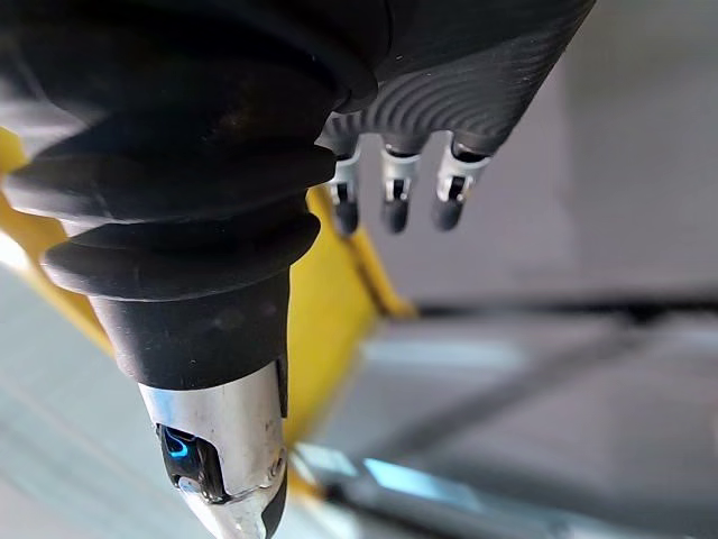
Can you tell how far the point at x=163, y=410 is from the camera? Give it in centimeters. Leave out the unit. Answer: 7.9
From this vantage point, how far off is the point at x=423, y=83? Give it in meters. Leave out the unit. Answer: 0.073
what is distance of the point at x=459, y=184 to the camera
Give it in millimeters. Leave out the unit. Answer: 160
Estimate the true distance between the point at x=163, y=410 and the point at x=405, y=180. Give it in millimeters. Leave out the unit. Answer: 133
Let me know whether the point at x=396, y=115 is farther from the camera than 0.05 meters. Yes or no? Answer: yes
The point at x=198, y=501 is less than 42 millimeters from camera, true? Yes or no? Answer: no
